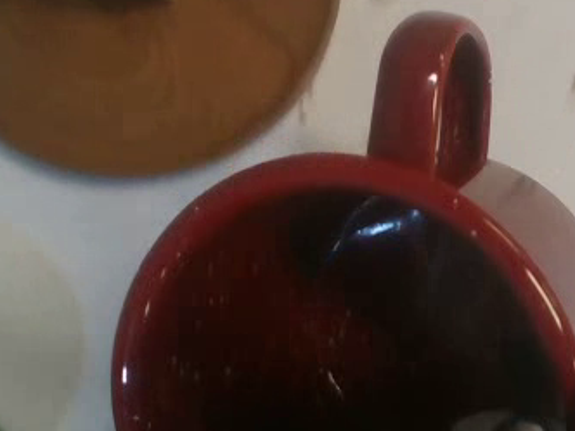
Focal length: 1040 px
Which is farther away in this picture, the spot at (61, 210) or the spot at (549, 362)?
Options: the spot at (549, 362) | the spot at (61, 210)
Answer: the spot at (61, 210)
From the camera's point of view, which is nearer: the spot at (366, 319) or the spot at (16, 293)?
Options: the spot at (16, 293) | the spot at (366, 319)
Answer: the spot at (366, 319)
Tell me the distance between the camera and the spot at (369, 82).
Options: 0.364 m | 0.250 m | 0.171 m
Answer: 0.364 m
depth from camera for the spot at (317, 378)
Options: 0.123 m | 0.236 m
Answer: 0.236 m
Let me check the distance from the spot at (61, 210) to the spot at (58, 61).
Options: 0.170 m | 0.076 m | 0.051 m | 0.114 m
Answer: 0.051 m
I'd like the distance from the camera to the spot at (58, 61).
Options: 0.254 m | 0.369 m
Answer: 0.369 m
